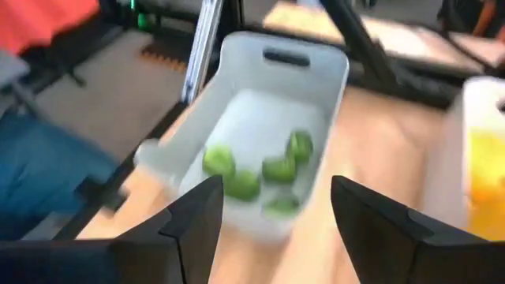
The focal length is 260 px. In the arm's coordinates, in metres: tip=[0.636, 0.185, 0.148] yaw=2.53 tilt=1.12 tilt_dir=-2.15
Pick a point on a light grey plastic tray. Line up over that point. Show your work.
Light grey plastic tray: pixel (245, 75)
Where the gripper would land: (276, 279)
Gap right in the picture ≈ -0.026 m
Gap up in the picture ≈ 0.210 m
Picture right, in the arm's axes = (cos(yaw), sin(yaw)) = (cos(2.53), sin(2.53)) = (-0.819, 0.574)
Picture up, in the arm's axes = (-sin(yaw), cos(yaw)) = (-0.574, -0.819)
Move = gap right × picture right + gap up × picture up = -0.026 × (-0.819, 0.574) + 0.210 × (-0.574, -0.819) = (-0.099, -0.187) m
Goal = tip + move = (0.636, 0.185) + (-0.099, -0.187) = (0.537, -0.002) m
Length of the move = √((-0.099)² + (-0.187)²) = 0.212 m
Lined up already (within 0.02 m)? 0.212 ≥ 0.02, so no
